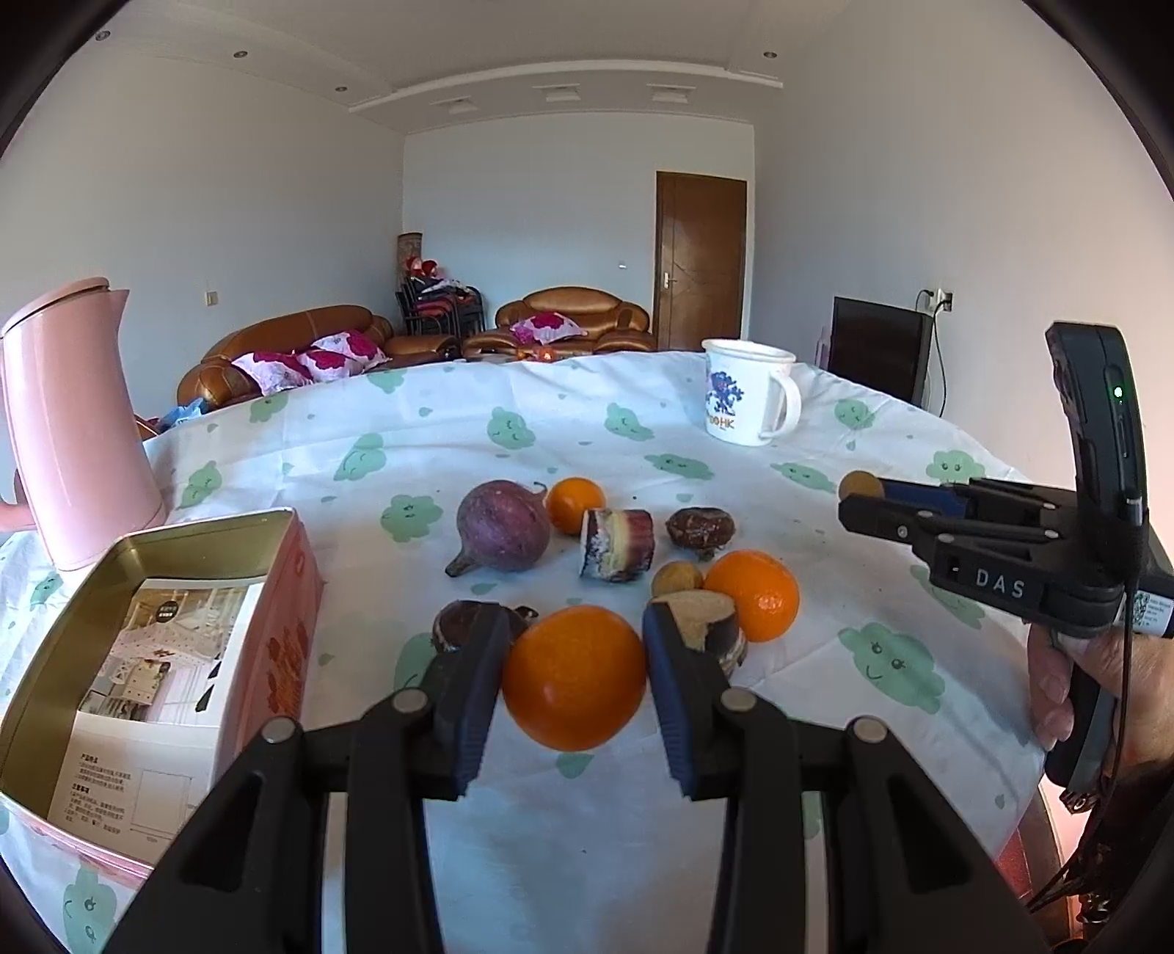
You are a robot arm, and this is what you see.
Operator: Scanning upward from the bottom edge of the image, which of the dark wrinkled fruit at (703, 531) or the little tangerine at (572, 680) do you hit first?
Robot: the little tangerine
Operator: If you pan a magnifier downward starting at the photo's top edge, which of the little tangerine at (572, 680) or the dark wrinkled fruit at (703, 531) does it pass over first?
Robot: the dark wrinkled fruit
